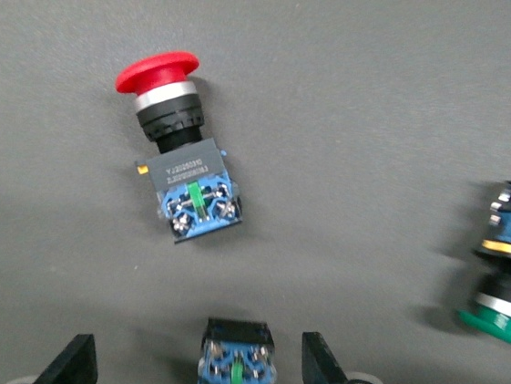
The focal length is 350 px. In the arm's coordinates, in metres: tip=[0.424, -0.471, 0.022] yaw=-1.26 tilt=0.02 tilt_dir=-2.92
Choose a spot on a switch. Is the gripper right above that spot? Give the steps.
Switch: pixel (237, 369)
Where the gripper would land: (200, 350)
Gap right in the image ≈ 0.018 m
Gap up in the image ≈ -0.007 m
Image right, in the arm's axes = (cos(yaw), sin(yaw)) = (cos(-1.26), sin(-1.26)) = (0.306, -0.952)
Image up, in the arm's axes = (-sin(yaw), cos(yaw)) = (0.952, 0.306)
Move = gap right × image right + gap up × image up = 0.018 × (0.306, -0.952) + (-0.007) × (0.952, 0.306) = (-0.001, -0.019) m
Goal = tip + move = (0.424, -0.471) + (-0.001, -0.019) = (0.423, -0.490) m
Length of the move = √((-0.001)² + (-0.019)²) = 0.019 m
Lined up (within 0.02 m)? 0.019 < 0.02, so yes
